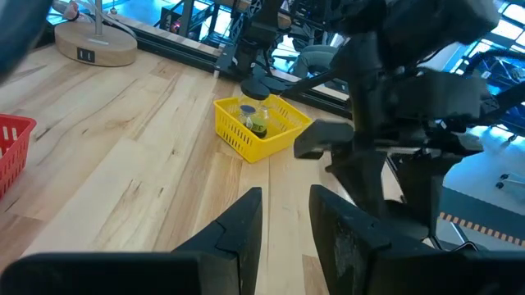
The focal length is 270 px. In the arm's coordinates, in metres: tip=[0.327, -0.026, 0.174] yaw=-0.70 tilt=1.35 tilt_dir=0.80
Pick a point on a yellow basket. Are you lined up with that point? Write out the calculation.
Yellow basket: pixel (289, 121)
Spot straight below the gripper: below the image
Gap right in the image ≈ 0.083 m
Gap up in the image ≈ 0.372 m
Image right, in the arm's axes = (cos(yaw), sin(yaw)) = (cos(-0.70), sin(-0.70)) = (0.765, -0.644)
Image up, in the arm's axes = (-sin(yaw), cos(yaw)) = (0.644, 0.765)
Move = gap right × image right + gap up × image up = 0.083 × (0.765, -0.644) + 0.372 × (0.644, 0.765) = (0.303, 0.231) m
New position = tip + move = (0.327, -0.026) + (0.303, 0.231) = (0.630, 0.205) m
Length of the move = √(0.303² + 0.231²) = 0.381 m
Lined up (within 0.02 m)? 0.381 ≥ 0.02, so no
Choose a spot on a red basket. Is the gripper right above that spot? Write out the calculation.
Red basket: pixel (17, 126)
Spot straight below the gripper: below the image
Gap right in the image ≈ -0.229 m
Gap up in the image ≈ 0.151 m
Image right, in the arm's axes = (cos(yaw), sin(yaw)) = (cos(-0.70), sin(-0.70)) = (0.765, -0.644)
Image up, in the arm's axes = (-sin(yaw), cos(yaw)) = (0.644, 0.765)
Move = gap right × image right + gap up × image up = -0.229 × (0.765, -0.644) + 0.151 × (0.644, 0.765) = (-0.078, 0.263) m
New position = tip + move = (0.327, -0.026) + (-0.078, 0.263) = (0.249, 0.237) m
Length of the move = √((-0.078)² + 0.263²) = 0.274 m
Lined up (within 0.02 m)? 0.274 ≥ 0.02, so no
